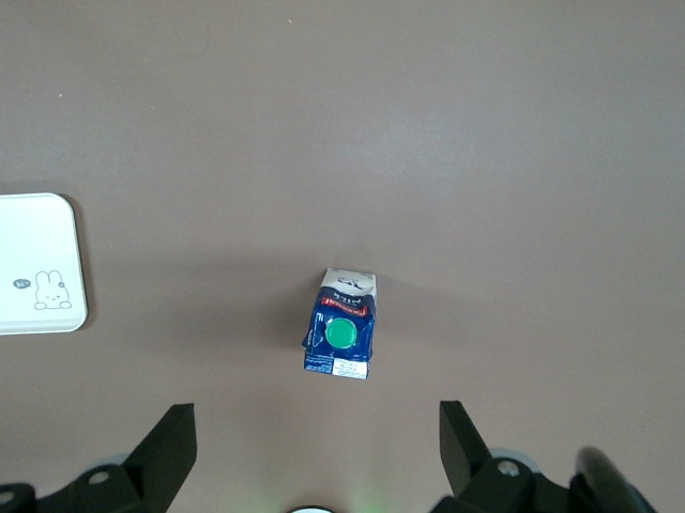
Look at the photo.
the green cap measured width (m) ... 0.03
camera-to-green cap distance (m) ... 0.45
